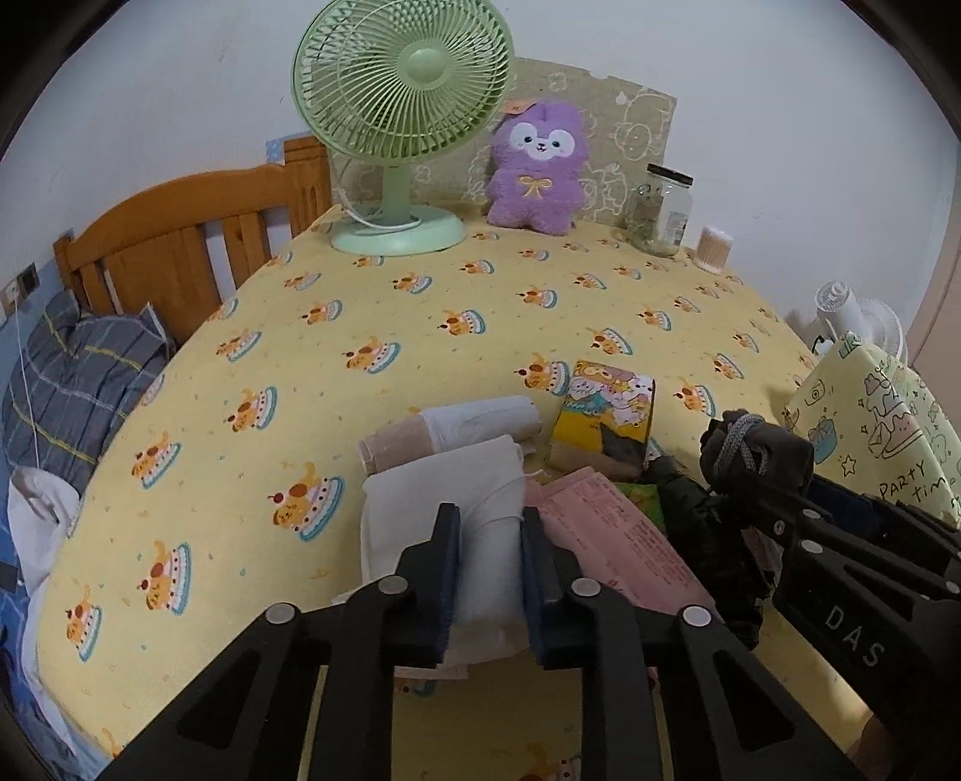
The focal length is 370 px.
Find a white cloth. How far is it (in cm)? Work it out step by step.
Position in the image: (455, 426)
Opposite edges: (428, 430), (539, 416)
Size in the image = √((539 − 428)² + (430 − 416)²) = 112 px
Physical size ≈ 5.6 cm
Distance = focal length × physical size ÷ size in the image = 370 × 5.6 ÷ 112 = 18.5 cm
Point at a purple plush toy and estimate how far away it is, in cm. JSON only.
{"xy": [535, 188], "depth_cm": 42.7}
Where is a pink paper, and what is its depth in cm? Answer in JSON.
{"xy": [618, 549], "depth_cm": 12.5}
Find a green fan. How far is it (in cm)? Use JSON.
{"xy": [391, 109], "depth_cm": 22.8}
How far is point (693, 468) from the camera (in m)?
0.20
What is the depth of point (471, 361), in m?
0.24
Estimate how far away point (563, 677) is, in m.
0.12
